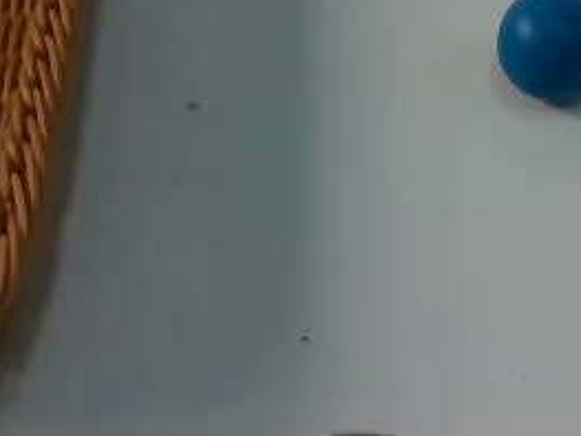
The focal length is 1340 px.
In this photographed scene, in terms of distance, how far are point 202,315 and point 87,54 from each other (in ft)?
0.472

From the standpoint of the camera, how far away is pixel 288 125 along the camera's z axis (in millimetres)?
526

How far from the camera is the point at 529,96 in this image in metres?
0.519

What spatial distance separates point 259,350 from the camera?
1.518 feet

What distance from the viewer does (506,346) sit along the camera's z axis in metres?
0.450

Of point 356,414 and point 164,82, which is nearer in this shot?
point 356,414

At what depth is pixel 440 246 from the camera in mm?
480

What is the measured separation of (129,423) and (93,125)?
0.448ft

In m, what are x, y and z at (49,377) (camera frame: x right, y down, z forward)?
(-0.079, 0.053, 0.467)

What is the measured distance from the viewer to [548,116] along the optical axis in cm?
51.3

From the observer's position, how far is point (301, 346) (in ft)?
1.513

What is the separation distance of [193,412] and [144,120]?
0.444ft

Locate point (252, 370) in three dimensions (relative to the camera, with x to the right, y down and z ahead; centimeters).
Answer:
(-1.2, 5.1, 45.8)

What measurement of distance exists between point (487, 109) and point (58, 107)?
0.160 m

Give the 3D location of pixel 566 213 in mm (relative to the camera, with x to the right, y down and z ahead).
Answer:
(100, -1, 482)

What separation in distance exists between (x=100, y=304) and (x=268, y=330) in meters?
0.061

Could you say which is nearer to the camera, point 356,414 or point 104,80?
point 356,414

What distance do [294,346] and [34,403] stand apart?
8.7 cm

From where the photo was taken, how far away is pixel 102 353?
470mm

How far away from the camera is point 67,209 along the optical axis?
0.512m
